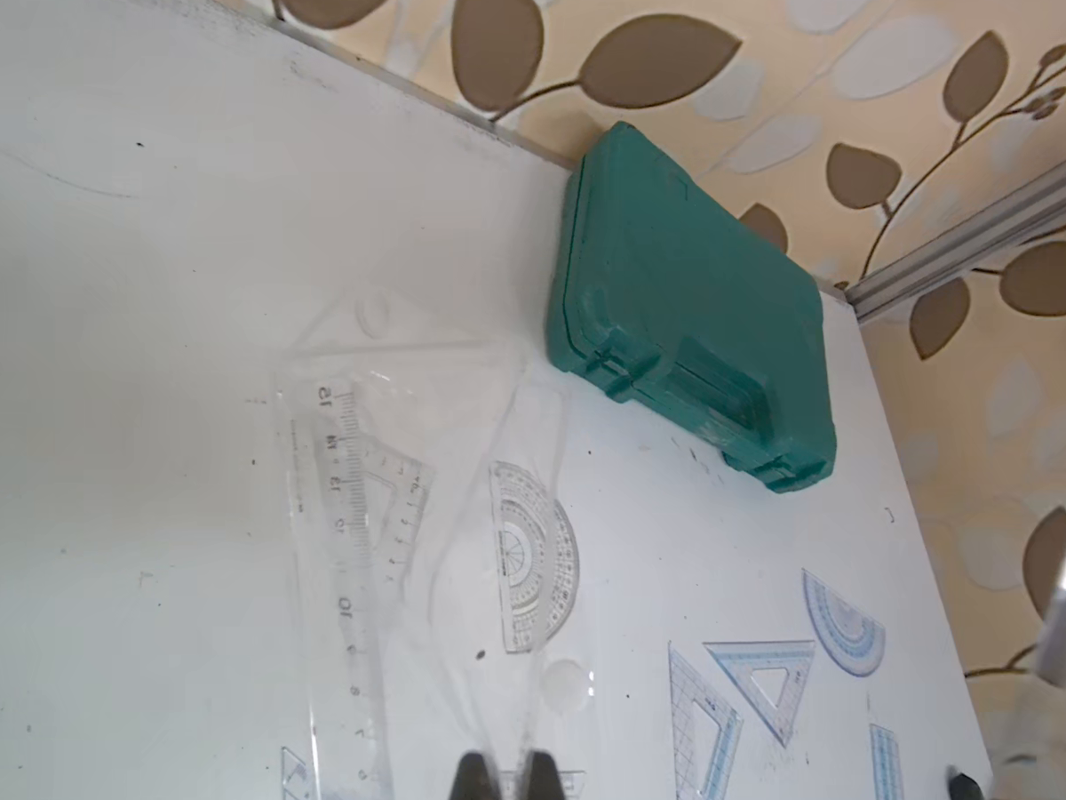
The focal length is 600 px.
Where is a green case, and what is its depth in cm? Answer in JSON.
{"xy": [684, 317], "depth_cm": 39.8}
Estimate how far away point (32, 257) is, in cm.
25.3
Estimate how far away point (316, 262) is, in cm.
32.6
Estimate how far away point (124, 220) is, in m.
0.279
